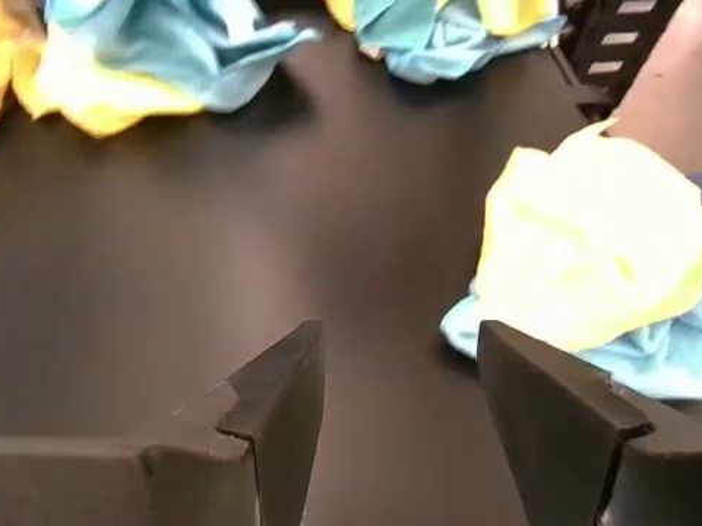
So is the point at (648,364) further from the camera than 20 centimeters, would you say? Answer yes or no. Yes
